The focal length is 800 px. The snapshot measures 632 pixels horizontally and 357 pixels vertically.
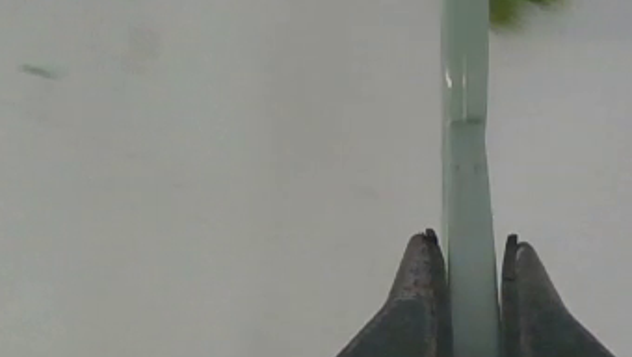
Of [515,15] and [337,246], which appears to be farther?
[337,246]

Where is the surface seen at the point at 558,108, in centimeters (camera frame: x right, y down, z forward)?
(11.9, -3.4, 37.8)

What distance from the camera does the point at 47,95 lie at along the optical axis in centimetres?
40.0

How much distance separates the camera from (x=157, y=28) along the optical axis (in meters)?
0.394

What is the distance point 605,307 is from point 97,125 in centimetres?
25.8

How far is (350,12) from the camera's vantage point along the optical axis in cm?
38.5

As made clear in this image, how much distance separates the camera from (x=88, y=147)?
40.0 cm

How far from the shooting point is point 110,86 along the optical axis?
15.64 inches

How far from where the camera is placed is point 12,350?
16.15 inches

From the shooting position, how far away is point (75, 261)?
405mm

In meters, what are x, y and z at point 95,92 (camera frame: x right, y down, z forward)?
(-0.098, -0.040, 0.398)

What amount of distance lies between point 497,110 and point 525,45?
1.36 inches

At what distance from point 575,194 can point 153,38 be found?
0.213 meters

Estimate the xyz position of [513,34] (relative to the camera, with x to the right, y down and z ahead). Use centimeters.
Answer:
(9.6, -7.0, 37.8)

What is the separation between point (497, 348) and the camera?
9.0 centimetres

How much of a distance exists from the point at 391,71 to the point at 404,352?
0.304m

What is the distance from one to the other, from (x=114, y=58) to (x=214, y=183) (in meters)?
0.073

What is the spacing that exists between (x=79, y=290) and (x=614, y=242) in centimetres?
25.7

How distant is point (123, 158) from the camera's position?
39.9cm
